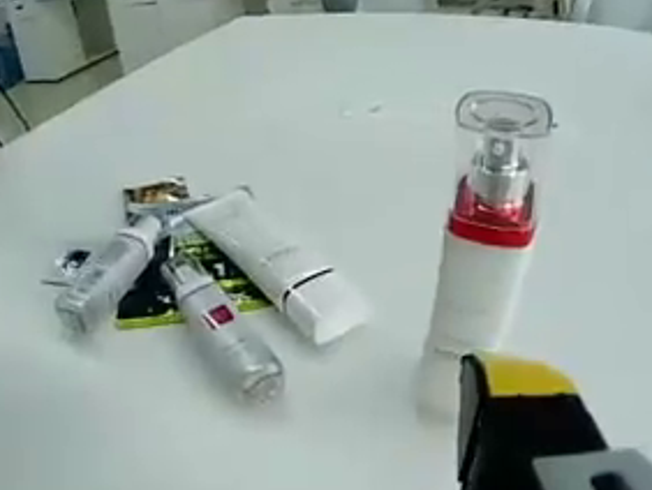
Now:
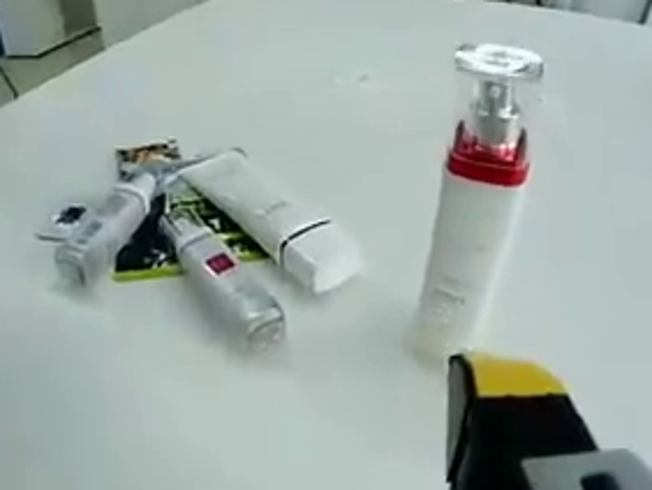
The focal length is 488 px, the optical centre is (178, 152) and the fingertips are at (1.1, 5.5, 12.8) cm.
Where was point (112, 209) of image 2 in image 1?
[113, 255]
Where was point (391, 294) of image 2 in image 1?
[397, 343]
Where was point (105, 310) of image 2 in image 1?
[105, 360]
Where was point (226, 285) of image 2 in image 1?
[227, 336]
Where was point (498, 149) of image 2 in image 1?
[502, 208]
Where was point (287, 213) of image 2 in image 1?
[290, 261]
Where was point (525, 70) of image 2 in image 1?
[532, 126]
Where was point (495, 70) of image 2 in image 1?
[500, 129]
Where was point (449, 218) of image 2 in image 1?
[451, 279]
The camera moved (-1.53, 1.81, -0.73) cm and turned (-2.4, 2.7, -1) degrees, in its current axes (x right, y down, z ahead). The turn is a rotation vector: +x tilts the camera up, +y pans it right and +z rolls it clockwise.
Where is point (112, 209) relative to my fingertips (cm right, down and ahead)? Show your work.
In image 1: (113, 255)
Lens distortion: too large to triangulate
Depth by eye ≈ 35.9 cm
Right of the camera ≈ -5.0 cm
Down from the camera ≈ 4.3 cm
Offset = (right, down, depth) - fingertips = (-5.0, 4.3, 35.9) - (1.1, 5.5, 12.8) = (-6.1, -1.2, 23.1) cm
Would the fingertips close on that exact spot? no
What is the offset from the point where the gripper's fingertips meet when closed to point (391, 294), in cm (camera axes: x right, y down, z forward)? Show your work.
In image 1: (397, 343)
Lens distortion: too large to triangulate
Depth by eye ≈ 27.5 cm
Right of the camera ≈ 13.3 cm
Down from the camera ≈ 8.9 cm
Offset = (right, down, depth) - fingertips = (13.3, 8.9, 27.5) - (1.1, 5.5, 12.8) = (12.2, 3.4, 14.7) cm
Would the fingertips close on that exact spot? no
